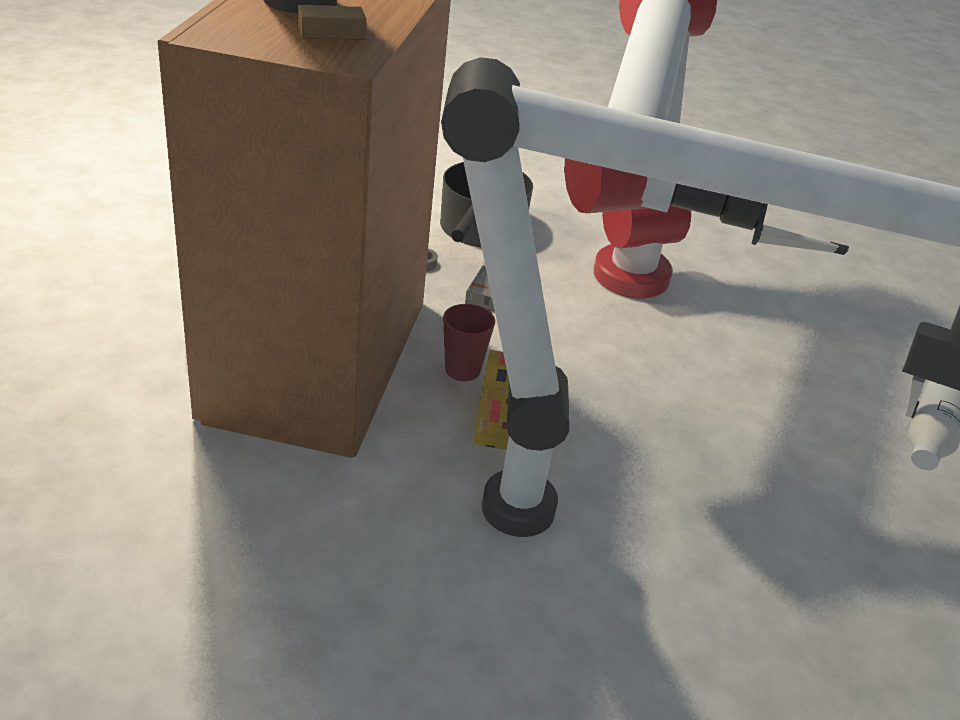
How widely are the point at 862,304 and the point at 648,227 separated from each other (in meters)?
0.463

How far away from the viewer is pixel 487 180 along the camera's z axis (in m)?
0.976

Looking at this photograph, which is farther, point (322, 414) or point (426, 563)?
point (322, 414)

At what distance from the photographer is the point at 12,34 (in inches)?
92.82

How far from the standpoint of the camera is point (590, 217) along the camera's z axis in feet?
6.419

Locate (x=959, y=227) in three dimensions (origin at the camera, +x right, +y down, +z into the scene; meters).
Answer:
(0.471, -0.130, 0.960)

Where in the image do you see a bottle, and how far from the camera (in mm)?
[935, 426], 1132 mm

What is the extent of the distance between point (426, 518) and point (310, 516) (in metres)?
0.149

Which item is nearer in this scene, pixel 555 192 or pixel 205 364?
pixel 205 364

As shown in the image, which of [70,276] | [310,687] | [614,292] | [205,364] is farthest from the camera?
[614,292]

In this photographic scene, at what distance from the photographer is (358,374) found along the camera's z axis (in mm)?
1256

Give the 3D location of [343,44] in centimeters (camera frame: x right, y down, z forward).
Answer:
(-15.2, -35.0, 108.5)

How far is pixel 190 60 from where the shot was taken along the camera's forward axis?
1039 mm

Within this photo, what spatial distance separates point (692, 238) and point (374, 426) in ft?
2.798

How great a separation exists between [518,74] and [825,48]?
106.1cm

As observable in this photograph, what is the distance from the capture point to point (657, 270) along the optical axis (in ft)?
5.761

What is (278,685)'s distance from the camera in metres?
1.055

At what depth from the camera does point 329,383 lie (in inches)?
49.99
